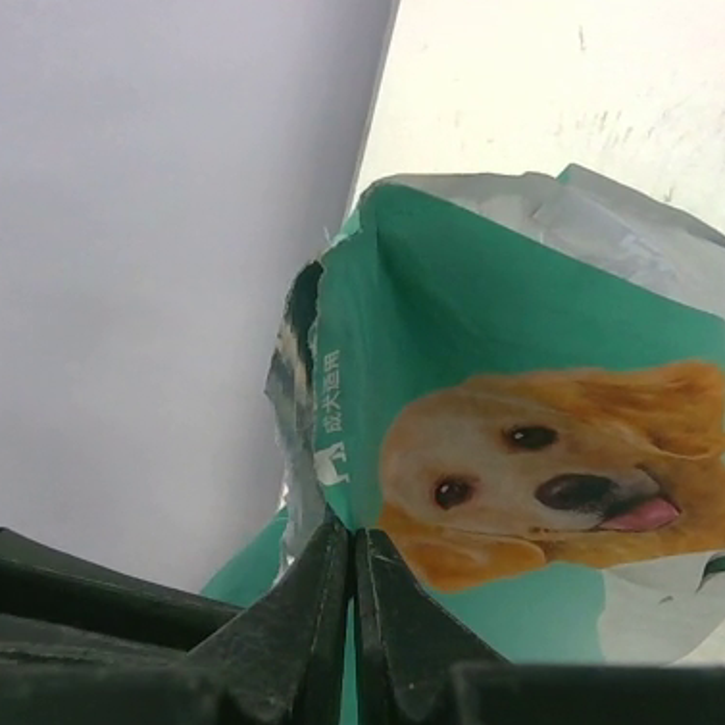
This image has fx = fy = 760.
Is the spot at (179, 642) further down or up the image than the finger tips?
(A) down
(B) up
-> A
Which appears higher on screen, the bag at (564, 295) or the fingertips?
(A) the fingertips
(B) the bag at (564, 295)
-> B
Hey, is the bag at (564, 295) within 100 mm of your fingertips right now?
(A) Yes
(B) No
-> A
